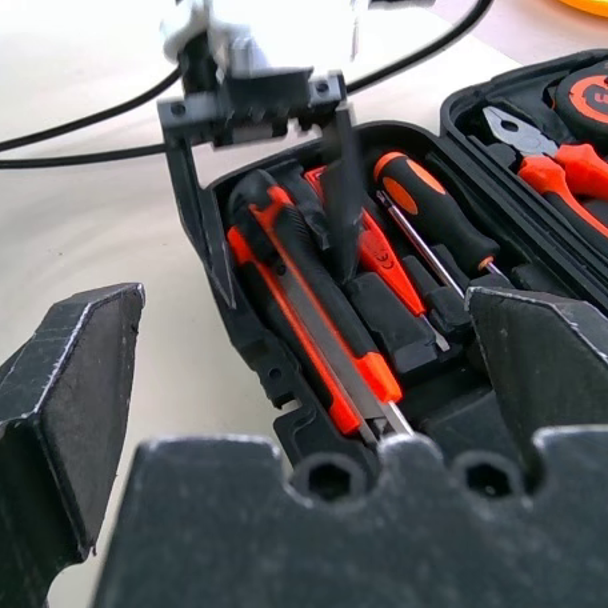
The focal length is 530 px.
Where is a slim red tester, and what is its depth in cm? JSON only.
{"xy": [378, 255], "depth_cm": 24.5}
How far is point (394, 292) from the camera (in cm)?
23.3
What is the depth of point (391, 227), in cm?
26.5
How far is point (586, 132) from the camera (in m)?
0.28
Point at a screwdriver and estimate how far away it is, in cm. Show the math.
Pixel: (438, 228)
Edges: (422, 232), (455, 201)
Apparent size = sqrt((455 - 422)^2 + (232 - 201)^2) = 45 px
Real size ≈ 2.2 cm
Distance = focal length * real size / apparent size = 530 * 2.2 / 45 = 25.9 cm
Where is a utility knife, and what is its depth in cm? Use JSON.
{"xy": [310, 310], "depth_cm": 22.9}
